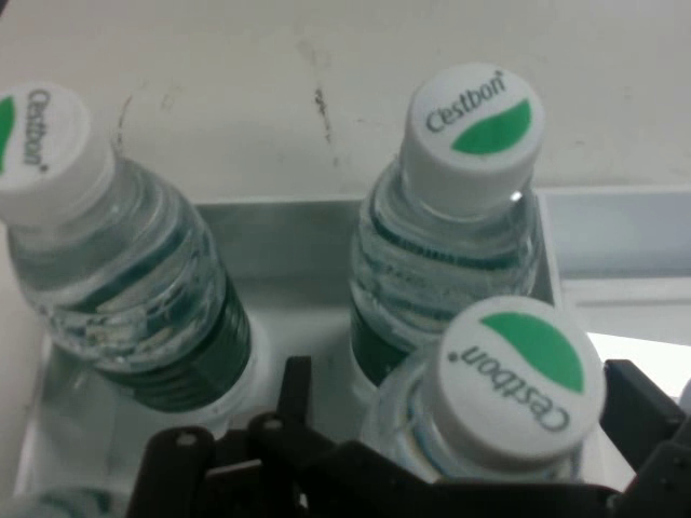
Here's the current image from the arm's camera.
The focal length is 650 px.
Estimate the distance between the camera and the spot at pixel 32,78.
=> 40.6 cm
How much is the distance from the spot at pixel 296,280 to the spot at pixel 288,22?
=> 18.5 cm
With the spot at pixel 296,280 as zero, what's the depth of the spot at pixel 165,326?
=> -13.2 cm
